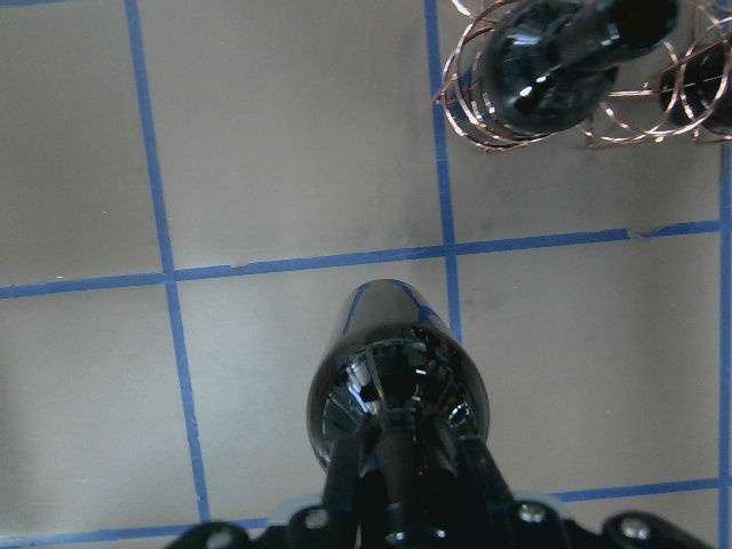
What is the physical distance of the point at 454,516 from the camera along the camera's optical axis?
118mm

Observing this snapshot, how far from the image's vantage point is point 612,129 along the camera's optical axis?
1.448 feet

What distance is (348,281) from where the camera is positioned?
18.12 inches

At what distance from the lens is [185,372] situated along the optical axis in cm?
47.2

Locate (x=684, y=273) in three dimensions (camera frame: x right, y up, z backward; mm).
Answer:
(272, -3, -460)

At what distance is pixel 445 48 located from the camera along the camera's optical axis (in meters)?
0.433

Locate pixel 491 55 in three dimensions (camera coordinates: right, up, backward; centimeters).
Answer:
(6.4, 11.6, -28.5)

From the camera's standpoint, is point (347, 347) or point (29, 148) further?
point (29, 148)

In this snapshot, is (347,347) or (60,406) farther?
(60,406)

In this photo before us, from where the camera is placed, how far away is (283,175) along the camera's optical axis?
44.8cm

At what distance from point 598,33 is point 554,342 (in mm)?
317

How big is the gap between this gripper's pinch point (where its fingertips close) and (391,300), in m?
0.135

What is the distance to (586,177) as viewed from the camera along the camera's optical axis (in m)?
0.448

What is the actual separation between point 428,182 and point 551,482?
0.297 m

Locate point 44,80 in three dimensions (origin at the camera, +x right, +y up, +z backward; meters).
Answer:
(-0.273, 0.158, -0.437)

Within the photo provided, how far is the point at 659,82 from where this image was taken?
429mm

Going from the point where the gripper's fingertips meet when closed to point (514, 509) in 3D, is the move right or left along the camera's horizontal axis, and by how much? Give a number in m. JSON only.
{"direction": "right", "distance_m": 0.020}

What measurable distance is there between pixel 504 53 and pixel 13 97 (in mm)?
405

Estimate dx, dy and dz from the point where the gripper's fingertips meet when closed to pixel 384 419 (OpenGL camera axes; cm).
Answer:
(-0.7, 1.4, -0.5)

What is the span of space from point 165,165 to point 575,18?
345mm

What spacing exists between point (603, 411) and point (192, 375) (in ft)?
1.217

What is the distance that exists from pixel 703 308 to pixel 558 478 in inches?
7.89

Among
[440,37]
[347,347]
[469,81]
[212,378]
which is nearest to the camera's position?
[347,347]

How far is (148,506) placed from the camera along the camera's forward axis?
0.490m

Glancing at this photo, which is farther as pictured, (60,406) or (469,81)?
(60,406)

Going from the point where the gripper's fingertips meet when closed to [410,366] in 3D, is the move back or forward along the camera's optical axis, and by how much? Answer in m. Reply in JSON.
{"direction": "forward", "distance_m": 0.031}

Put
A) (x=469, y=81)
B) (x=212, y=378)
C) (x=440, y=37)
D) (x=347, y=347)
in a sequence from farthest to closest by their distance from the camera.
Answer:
(x=212, y=378)
(x=440, y=37)
(x=469, y=81)
(x=347, y=347)
